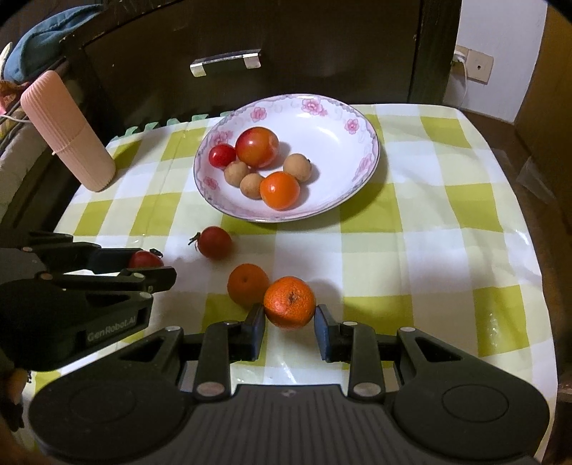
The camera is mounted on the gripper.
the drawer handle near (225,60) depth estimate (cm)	25
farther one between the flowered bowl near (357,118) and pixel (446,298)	flowered bowl near (357,118)
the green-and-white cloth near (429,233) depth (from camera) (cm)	21
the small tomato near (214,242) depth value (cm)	22
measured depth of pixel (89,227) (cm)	27
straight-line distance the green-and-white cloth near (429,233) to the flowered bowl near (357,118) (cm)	14
